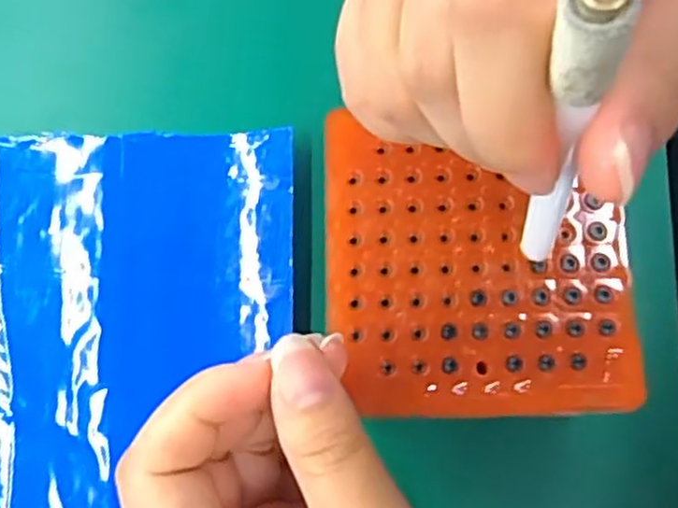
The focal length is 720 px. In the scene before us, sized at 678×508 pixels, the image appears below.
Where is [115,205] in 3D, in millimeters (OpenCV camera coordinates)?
(-86, -19, 280)

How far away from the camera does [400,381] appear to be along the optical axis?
0.630 feet

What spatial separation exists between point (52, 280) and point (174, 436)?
14.4 centimetres

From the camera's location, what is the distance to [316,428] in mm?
158

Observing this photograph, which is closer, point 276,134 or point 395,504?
point 395,504

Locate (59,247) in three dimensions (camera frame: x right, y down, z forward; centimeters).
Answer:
(-10.7, -0.2, 27.8)

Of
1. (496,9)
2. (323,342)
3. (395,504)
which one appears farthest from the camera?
(323,342)

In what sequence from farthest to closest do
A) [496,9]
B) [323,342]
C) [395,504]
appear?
[323,342] → [395,504] → [496,9]

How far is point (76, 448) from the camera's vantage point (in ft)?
0.86

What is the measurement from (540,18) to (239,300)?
0.18 meters

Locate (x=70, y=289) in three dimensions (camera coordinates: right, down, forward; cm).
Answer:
(-10.2, 1.3, 27.5)

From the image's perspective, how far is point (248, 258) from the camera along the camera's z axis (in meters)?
0.27

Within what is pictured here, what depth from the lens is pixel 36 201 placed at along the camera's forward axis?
0.922 feet

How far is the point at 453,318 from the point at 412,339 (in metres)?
0.01

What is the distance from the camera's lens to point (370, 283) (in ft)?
0.66

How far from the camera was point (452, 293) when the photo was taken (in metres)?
0.20

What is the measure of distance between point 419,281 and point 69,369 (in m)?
0.14

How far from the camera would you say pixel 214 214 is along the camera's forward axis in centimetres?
27.8

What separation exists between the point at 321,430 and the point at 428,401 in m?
0.04

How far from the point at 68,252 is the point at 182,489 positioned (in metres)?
0.15

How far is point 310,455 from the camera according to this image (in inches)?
6.17

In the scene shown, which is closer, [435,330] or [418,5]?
[418,5]
